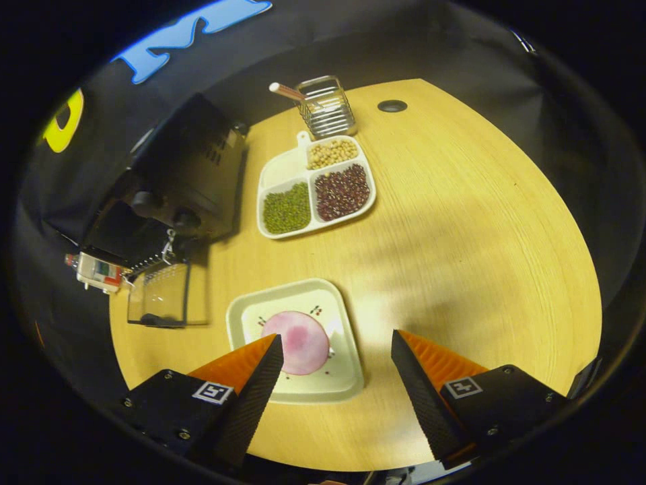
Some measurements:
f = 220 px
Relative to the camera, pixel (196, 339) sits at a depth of 25.5cm.
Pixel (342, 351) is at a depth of 18.3cm.
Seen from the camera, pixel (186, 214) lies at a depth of 22.0cm.
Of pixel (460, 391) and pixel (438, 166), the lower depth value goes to pixel (460, 391).
